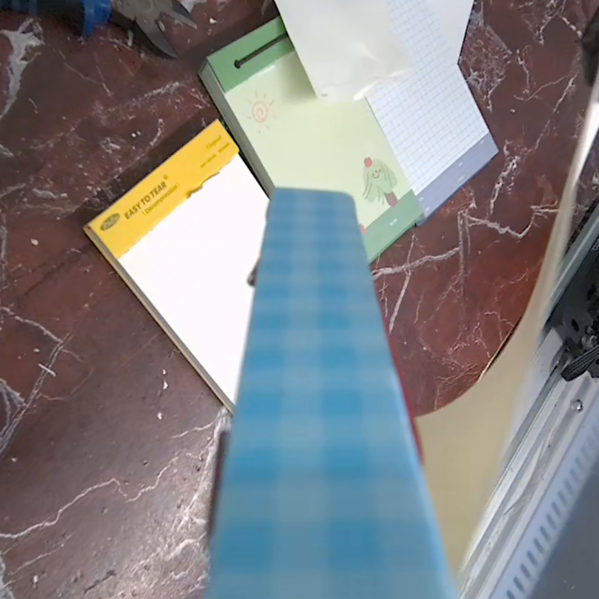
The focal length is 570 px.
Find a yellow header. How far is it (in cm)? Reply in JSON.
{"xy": [115, 229], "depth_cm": 28.0}
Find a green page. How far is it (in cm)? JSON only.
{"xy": [312, 145], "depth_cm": 34.0}
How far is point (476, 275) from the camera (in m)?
0.423
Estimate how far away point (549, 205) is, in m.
0.470
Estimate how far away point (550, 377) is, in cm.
45.1
